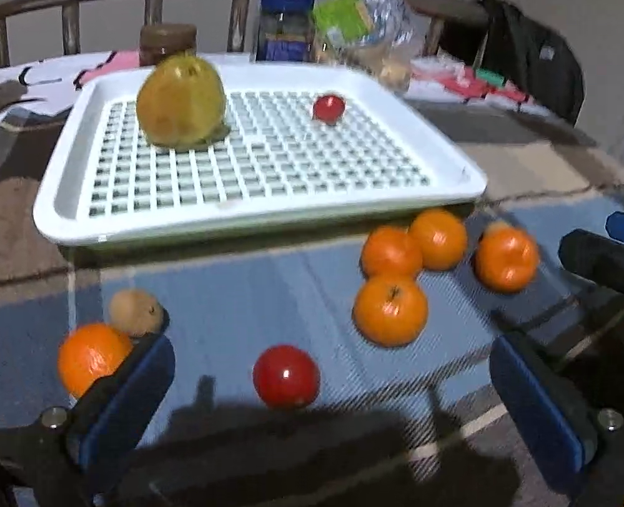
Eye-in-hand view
Is the camera more than 100 millimeters away from the large yellow-green fruit at (x=180, y=103)? Answer yes or no.
Yes.
Which is further off, the plaid cloth at (x=237, y=289) or the brown fruit at (x=135, y=312)?
The plaid cloth.
How distant is the small red fruit at (x=328, y=108) from the white slotted tray at (x=161, y=225)? Report lengths in mm.
215 millimeters.
The small red fruit at (x=328, y=108) vs the white slotted tray at (x=161, y=225): is the first one nearer the camera? Answer yes or no.
No.
Say how far the plaid cloth at (x=237, y=289) is from the large yellow-green fruit at (x=180, y=103). Report lengths in mm.
140 millimeters.
For this image, determine the depth of pixel (x=105, y=27). Report lengths in mm.
1193 millimeters.
distance from camera to pixel (x=267, y=82)? Report lengths in mm.
389 millimeters.
